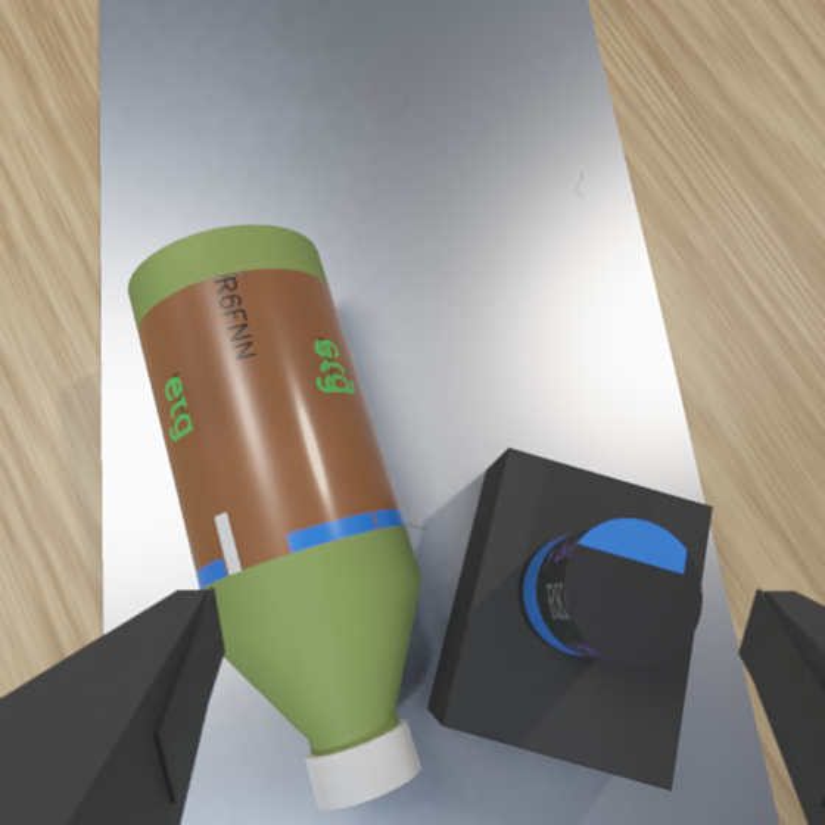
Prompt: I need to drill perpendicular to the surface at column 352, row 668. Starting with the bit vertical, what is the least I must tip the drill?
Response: 32°

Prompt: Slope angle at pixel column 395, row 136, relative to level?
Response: 0°

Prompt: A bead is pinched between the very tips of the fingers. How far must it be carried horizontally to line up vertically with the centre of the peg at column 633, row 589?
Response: 4.7cm

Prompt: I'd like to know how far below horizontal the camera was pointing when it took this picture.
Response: 73°

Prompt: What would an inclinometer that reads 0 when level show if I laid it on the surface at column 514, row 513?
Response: 0°

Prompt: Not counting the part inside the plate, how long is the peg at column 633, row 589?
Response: 4.6cm

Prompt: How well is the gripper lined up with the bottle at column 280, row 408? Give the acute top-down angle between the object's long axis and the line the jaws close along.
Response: 72°

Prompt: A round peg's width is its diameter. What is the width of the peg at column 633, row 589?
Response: 3.4cm

